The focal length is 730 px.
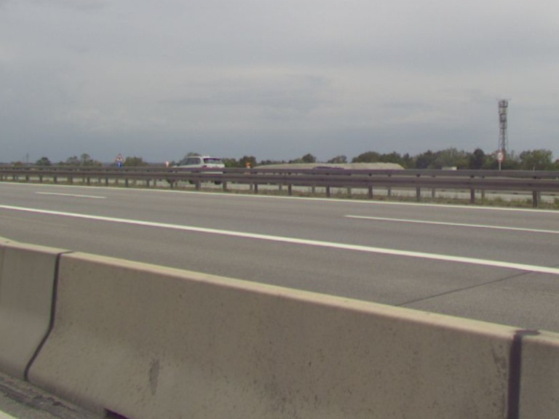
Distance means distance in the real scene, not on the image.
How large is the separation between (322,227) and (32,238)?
5471mm

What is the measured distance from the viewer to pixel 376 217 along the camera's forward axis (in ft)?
54.6

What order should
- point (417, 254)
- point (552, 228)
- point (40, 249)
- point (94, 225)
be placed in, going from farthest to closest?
1. point (94, 225)
2. point (552, 228)
3. point (40, 249)
4. point (417, 254)

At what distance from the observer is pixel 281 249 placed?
11723 mm

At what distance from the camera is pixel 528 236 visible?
481 inches

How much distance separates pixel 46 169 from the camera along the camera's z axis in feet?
139

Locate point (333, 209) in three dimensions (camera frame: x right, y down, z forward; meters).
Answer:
(1.49, -0.02, 19.63)

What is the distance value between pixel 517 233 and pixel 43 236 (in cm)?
883

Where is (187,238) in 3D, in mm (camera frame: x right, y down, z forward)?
(-1617, 491, 13345)

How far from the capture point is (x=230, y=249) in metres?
11.6

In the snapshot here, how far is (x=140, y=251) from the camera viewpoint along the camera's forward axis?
11.7 meters

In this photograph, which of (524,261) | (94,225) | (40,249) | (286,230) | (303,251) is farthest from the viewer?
(94,225)

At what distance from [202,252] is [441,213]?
7.98m

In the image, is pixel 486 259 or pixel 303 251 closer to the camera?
pixel 486 259

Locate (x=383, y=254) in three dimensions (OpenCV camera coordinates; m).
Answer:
(1.53, 0.64, 10.52)

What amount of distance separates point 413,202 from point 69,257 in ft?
41.9

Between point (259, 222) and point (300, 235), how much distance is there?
9.34ft

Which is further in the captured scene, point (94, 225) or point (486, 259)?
point (94, 225)

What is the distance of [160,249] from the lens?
12.0m

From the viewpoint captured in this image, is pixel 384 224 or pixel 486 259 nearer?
pixel 486 259

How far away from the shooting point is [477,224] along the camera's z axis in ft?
47.3

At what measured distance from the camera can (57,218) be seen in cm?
1861

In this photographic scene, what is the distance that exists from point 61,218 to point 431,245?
10.6m
